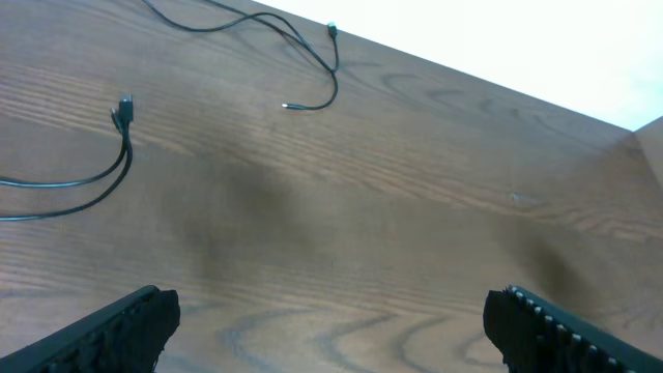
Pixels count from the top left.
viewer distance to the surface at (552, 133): 78 cm.
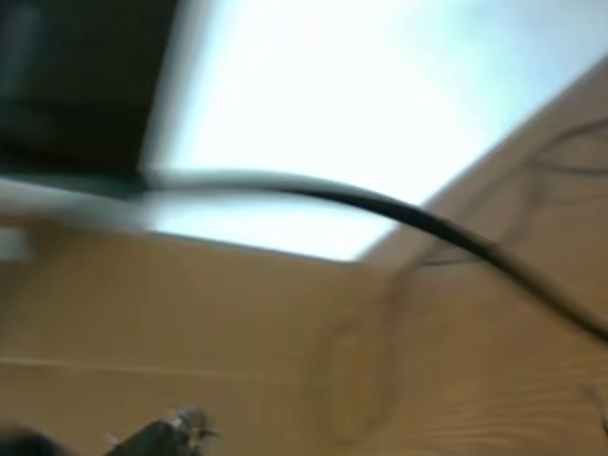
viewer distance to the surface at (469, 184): 75 cm.
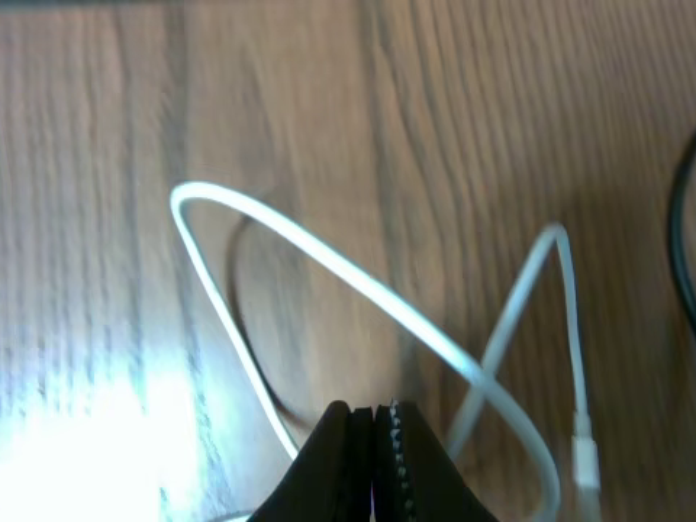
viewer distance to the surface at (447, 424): 15 cm.
